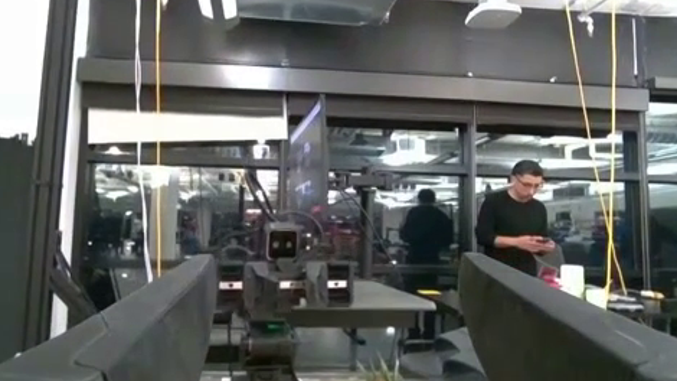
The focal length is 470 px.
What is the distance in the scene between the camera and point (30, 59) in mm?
3003

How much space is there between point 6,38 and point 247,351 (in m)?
3.138

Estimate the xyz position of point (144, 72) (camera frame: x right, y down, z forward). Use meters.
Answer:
(-1.510, -0.915, 3.522)

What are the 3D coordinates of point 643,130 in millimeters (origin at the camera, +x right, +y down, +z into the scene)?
(2454, -483, 3956)

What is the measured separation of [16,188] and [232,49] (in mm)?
1824

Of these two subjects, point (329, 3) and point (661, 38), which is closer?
point (329, 3)

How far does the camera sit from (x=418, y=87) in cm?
372.8

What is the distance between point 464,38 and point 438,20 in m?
0.249

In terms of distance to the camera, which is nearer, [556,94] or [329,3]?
[329,3]

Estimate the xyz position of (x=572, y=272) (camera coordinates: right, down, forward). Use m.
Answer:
(1.282, 0.449, 2.664)

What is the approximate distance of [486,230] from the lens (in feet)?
11.296

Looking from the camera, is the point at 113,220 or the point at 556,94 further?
the point at 556,94

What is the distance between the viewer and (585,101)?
12.738 feet

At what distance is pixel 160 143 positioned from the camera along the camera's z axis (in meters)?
3.549

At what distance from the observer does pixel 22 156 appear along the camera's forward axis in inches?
112.02

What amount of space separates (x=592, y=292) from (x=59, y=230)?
8.904ft

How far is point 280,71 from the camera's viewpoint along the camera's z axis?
3619mm

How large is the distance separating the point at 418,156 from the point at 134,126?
2258 millimetres

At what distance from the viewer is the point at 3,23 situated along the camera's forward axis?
9.200ft

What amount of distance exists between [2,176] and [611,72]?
4.518 meters

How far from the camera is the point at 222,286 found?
0.606 meters
